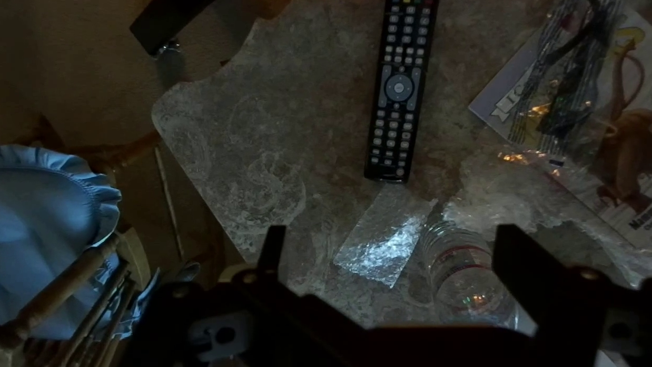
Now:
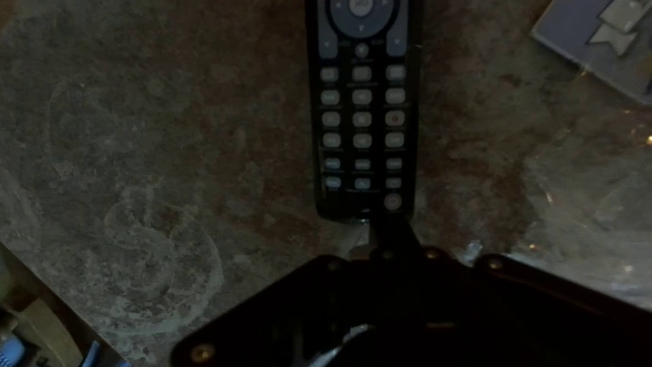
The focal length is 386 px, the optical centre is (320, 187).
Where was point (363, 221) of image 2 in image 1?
[384, 180]
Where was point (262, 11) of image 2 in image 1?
[352, 79]
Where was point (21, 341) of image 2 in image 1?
[118, 257]
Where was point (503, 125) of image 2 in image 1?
[453, 144]
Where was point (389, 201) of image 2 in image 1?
[398, 171]
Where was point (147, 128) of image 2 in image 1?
[284, 124]
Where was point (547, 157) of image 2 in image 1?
[471, 161]
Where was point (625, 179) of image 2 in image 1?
[502, 175]
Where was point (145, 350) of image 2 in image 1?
[250, 244]
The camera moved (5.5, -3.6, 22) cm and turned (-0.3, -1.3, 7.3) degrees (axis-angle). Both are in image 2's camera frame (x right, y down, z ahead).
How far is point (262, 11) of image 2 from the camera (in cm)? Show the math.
Same point in image 1: (352, 79)
Lens distortion: small
With the camera's turn undone = (352, 79) rotated by (0.3, 1.3, -7.3) degrees = (347, 73)
Shift in x = 347 - 262 = 85 px
Pixels from centre = 347 - 320 = 27 px
Depth = (focal length * move right - pixels from centre * move ahead) / shift = (386 * 5.5 - 27 * 22) / 85 = (2123 - 594) / 85 = 1529 / 85 = 18.0 cm
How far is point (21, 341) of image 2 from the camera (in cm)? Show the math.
Same point in image 1: (118, 257)
Lens distortion: small
With the camera's turn undone = (118, 257) rotated by (0.3, 1.3, -7.3) degrees = (139, 278)
Shift in x = 139 - 21 = 118 px
Pixels from centre = 139 - 320 = -181 px
Depth = (focal length * move right - pixels from centre * move ahead) / shift = (386 * 5.5 - (-181) * 22) / 118 = (2123 - (-3982)) / 118 = 6105 / 118 = 51.7 cm
